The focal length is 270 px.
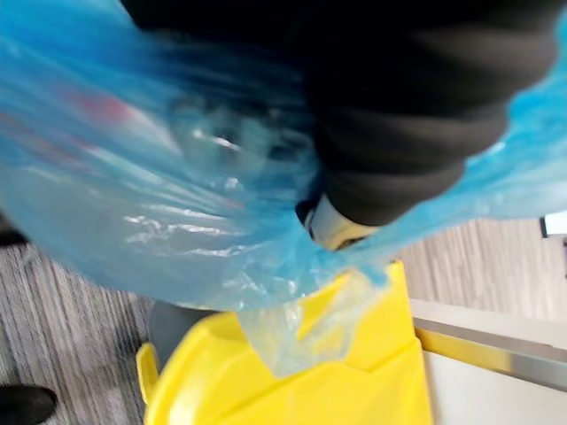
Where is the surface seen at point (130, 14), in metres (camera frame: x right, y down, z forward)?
(-0.052, -0.067, 0.086)

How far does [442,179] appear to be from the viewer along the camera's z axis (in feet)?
0.202

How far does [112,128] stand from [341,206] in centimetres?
9.6

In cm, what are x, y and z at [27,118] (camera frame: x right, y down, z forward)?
(-10.3, -4.0, 10.3)

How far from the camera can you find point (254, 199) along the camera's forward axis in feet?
0.386

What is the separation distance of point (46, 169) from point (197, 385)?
0.161m

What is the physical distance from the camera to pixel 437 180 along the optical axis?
61mm

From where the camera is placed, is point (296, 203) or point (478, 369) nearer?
point (296, 203)

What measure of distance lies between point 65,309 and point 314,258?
57.9cm

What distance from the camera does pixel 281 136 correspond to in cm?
10.1

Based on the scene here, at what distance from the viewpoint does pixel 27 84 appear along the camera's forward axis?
0.099 m

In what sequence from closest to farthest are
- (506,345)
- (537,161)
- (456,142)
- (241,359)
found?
(456,142), (537,161), (241,359), (506,345)

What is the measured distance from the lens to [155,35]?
9.3 centimetres

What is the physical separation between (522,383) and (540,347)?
0.170 feet

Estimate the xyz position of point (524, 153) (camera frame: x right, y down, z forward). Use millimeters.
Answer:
(78, -22, 89)

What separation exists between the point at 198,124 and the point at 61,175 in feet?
0.216

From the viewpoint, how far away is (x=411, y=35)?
4.2 centimetres

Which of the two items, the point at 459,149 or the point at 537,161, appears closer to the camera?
the point at 459,149

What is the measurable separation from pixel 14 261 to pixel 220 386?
1.667 ft

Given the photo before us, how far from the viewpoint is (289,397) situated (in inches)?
8.88

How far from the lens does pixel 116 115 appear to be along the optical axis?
10.5cm

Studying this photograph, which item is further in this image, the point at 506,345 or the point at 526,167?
the point at 506,345

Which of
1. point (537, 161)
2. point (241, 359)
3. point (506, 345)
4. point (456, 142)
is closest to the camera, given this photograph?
point (456, 142)
